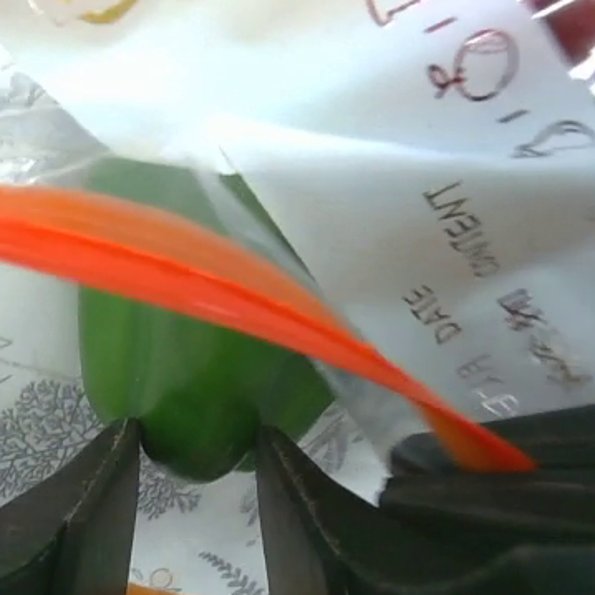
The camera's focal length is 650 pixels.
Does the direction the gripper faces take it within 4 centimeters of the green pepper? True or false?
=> True
